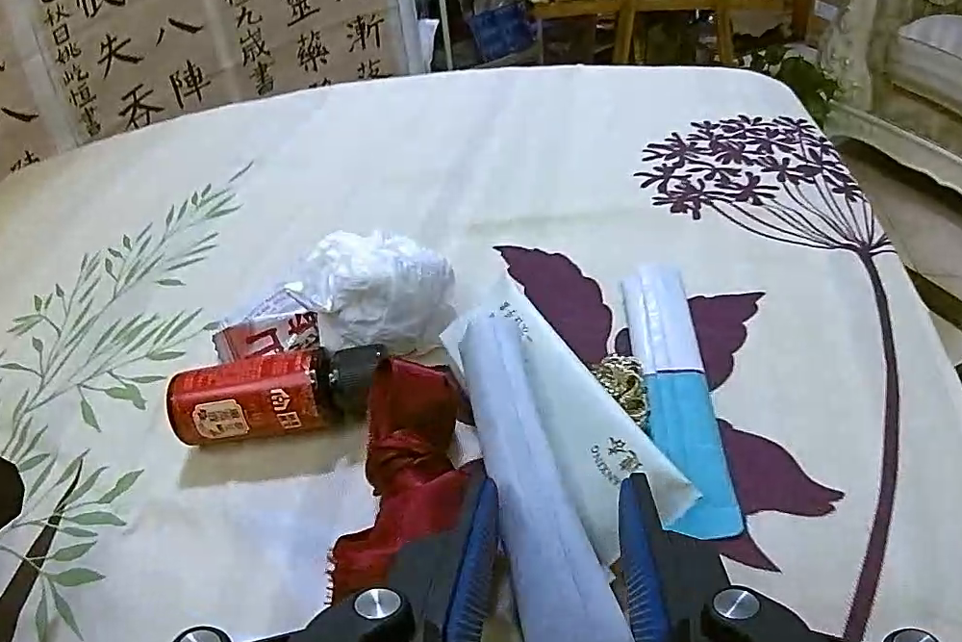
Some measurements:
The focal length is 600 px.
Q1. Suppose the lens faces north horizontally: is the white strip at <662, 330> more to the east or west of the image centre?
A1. east

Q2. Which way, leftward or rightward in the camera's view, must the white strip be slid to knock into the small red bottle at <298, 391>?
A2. leftward

